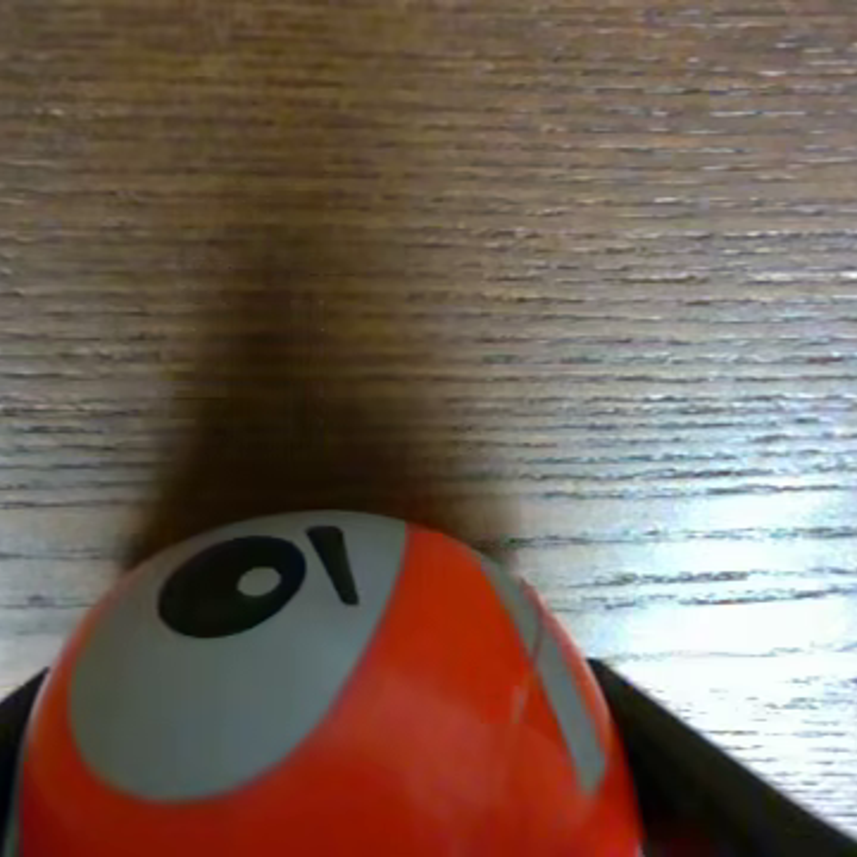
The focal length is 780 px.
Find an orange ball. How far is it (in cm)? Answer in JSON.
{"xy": [320, 693], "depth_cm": 6.3}
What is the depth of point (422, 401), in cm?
9.6
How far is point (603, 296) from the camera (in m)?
0.091
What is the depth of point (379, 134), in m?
0.083
